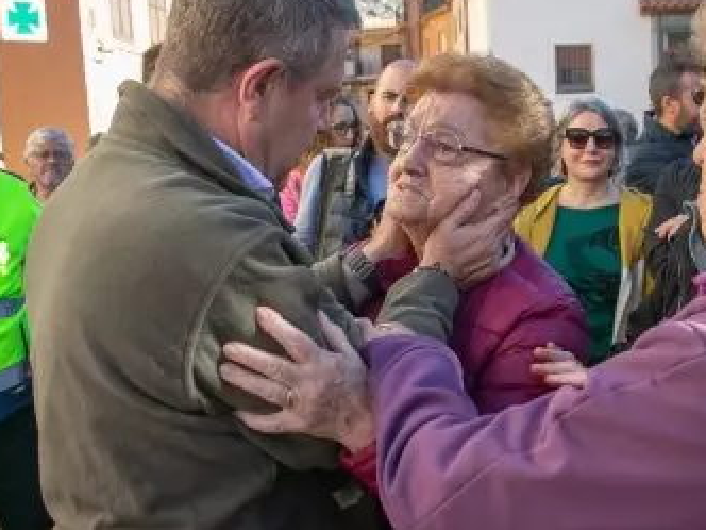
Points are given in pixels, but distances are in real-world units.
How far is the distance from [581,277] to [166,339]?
2571 millimetres

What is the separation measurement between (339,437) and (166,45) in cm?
69

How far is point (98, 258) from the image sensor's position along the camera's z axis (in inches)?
57.7

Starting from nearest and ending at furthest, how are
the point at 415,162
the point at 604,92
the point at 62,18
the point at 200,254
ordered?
the point at 200,254
the point at 415,162
the point at 62,18
the point at 604,92

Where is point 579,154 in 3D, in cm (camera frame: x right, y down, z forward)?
(90, -44, 399)

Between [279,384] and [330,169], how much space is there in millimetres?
2425

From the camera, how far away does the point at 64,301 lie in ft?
4.97

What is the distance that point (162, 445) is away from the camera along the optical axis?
1476mm

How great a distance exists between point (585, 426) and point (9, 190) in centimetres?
288

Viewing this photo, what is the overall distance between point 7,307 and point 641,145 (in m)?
3.06

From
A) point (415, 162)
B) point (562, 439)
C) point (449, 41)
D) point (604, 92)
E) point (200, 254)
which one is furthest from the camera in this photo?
point (449, 41)

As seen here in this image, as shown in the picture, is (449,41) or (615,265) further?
(449,41)

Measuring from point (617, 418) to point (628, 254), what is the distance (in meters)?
2.76

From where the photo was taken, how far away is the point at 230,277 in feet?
4.59

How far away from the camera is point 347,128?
586cm

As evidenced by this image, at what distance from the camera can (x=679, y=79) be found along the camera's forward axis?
465 cm

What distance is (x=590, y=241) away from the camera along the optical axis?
3828mm

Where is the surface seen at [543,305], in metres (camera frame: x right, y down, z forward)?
(0.35, 0.07, 1.84)

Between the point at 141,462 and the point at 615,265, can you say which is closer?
the point at 141,462

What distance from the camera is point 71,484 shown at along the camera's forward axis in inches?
63.3

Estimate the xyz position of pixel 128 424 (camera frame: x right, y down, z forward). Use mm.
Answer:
(-313, 224, 1479)

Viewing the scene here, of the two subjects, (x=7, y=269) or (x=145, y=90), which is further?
(x=7, y=269)

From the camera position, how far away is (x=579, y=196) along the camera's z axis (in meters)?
3.97
